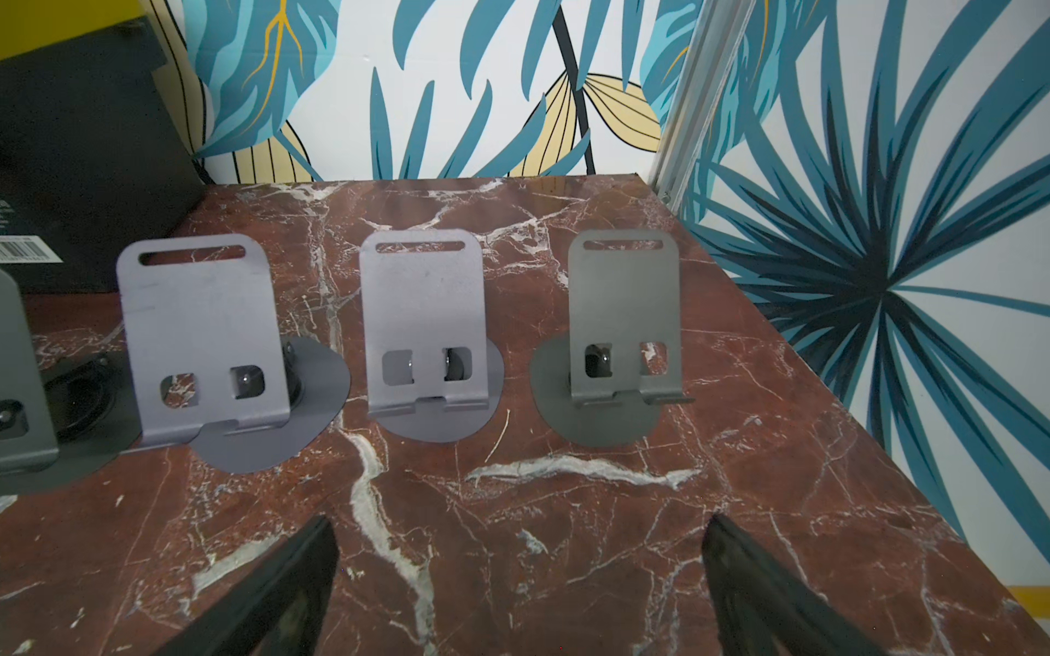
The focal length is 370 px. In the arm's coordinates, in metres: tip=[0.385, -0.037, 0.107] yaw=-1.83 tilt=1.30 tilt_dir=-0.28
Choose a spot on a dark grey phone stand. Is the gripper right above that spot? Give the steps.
Dark grey phone stand: at (271, 388)
Spot straight below the gripper: (501, 622)
Gap right in the image ≈ -0.110 m
Gap up in the image ≈ 0.069 m
Image right, in the arm's axes = (cos(yaw), sin(yaw)) = (cos(-1.83), sin(-1.83)) = (-0.256, -0.967)
Image up, in the arm's axes = (-sin(yaw), cos(yaw)) = (0.967, -0.256)
Move = gap right · image right + gap up · image up = -0.110 · (-0.256, -0.967) + 0.069 · (0.967, -0.256) = (0.095, 0.089) m
Target = tip + move = (0.385, -0.037) + (0.095, 0.089) = (0.480, 0.052) m
Distance to move = √(0.095² + 0.089²) = 0.130 m
Lined up (within 0.02 m)? 0.130 ≥ 0.02, so no
